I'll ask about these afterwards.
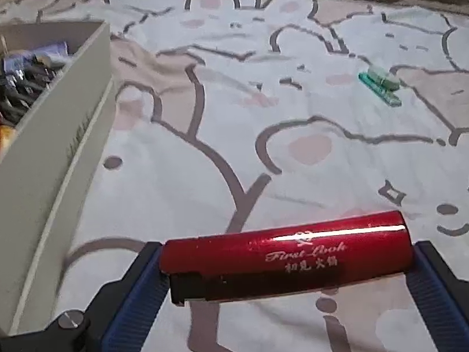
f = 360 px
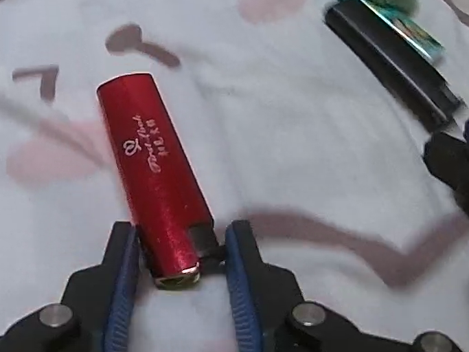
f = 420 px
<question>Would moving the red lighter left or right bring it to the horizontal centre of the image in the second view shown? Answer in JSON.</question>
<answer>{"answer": "right"}</answer>
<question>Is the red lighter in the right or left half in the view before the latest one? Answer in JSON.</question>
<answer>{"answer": "right"}</answer>
